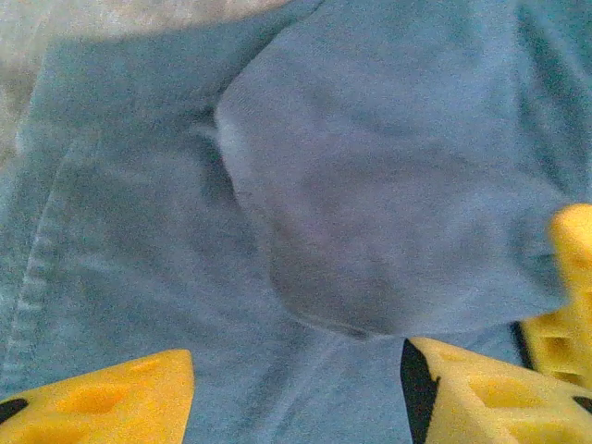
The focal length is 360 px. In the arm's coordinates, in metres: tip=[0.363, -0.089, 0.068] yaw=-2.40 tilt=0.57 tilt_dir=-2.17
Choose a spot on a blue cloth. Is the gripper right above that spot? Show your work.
Blue cloth: at (350, 168)
Going straight down, the gripper lands at: (220, 275)
Offset right in the image ≈ 0.059 m
Offset up in the image ≈ 0.035 m
Image right, in the arm's axes = (cos(yaw), sin(yaw)) = (cos(-2.40), sin(-2.40)) = (-0.737, -0.675)
Image up, in the arm's axes = (-sin(yaw), cos(yaw)) = (0.675, -0.737)
Move = offset right × image right + offset up × image up = 0.059 × (-0.737, -0.675) + 0.035 × (0.675, -0.737) = (-0.020, -0.066) m
New position = tip + move = (0.363, -0.089) + (-0.020, -0.066) = (0.343, -0.155) m
Distance to move = √((-0.020)² + (-0.066)²) = 0.069 m
Lined up (within 0.02 m)? 0.069 ≥ 0.02, so no
